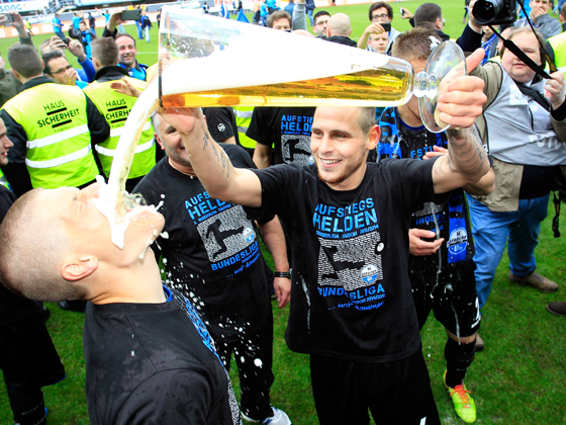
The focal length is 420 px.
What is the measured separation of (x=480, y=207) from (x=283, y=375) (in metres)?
2.12

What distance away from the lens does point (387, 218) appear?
6.54ft

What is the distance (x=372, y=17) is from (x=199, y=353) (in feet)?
25.5

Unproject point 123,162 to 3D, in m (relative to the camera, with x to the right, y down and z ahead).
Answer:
(-0.50, -0.16, 1.34)

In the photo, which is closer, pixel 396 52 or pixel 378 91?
pixel 378 91

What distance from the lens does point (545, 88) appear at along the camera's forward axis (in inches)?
114

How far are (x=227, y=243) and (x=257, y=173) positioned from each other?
634mm

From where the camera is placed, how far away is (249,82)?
4.28ft

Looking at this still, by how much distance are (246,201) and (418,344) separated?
3.67ft

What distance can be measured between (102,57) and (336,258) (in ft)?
14.7

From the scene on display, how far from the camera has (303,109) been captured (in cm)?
361

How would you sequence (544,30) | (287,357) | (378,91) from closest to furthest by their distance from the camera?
(378,91) < (287,357) < (544,30)

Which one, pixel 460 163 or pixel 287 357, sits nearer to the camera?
pixel 460 163

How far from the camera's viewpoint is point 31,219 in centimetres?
146

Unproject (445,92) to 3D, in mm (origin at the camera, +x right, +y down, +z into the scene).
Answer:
(565, -417, 1456)

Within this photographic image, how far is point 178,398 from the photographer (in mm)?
1245

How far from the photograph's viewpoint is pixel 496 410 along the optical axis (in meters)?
3.00

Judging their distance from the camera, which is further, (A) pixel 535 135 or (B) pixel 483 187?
(A) pixel 535 135

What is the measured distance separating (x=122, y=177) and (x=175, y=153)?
3.36ft

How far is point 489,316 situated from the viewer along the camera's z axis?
12.8ft

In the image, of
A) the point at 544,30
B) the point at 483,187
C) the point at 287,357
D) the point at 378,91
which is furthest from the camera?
the point at 544,30

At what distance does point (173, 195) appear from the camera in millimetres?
2439

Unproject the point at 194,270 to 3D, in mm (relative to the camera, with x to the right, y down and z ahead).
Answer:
(-525, 345, 2506)
